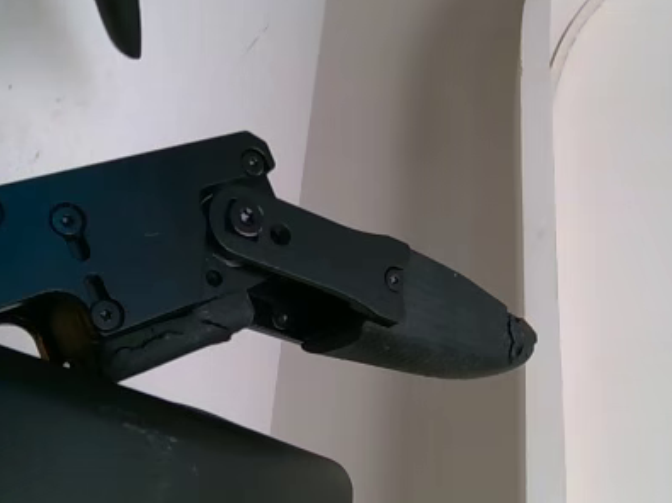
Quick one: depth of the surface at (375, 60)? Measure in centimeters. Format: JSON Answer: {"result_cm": 101.6}
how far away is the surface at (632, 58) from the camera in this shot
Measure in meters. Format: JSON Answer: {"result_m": 0.967}
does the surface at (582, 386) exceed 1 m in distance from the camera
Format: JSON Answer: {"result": false}
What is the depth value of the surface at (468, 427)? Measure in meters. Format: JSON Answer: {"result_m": 0.715}
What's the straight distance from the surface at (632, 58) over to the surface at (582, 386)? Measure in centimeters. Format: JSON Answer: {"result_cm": 48.0}
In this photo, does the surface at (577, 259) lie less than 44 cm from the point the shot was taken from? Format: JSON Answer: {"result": false}
